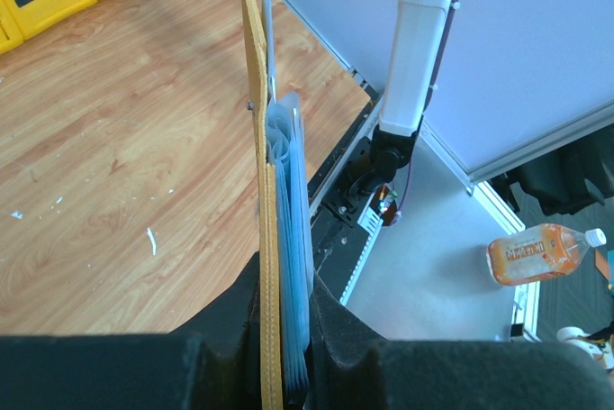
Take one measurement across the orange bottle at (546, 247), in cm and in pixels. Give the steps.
Physical span ≈ 10.3 cm
Edge pixels: (541, 224), (553, 277)
Span in the image = √((553 − 541)² + (277 − 224)²) = 54 px
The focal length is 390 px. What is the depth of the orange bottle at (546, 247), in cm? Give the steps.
Distance from the camera = focal length × physical span ÷ span in the image = 390 × 10.3 ÷ 54 = 74.4 cm
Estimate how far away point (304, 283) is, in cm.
9.1
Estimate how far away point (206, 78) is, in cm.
58.9
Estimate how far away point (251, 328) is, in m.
0.09
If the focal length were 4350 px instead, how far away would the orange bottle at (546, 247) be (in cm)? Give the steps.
Distance from the camera = focal length × physical span ÷ span in the image = 4350 × 10.3 ÷ 54 = 829.7 cm
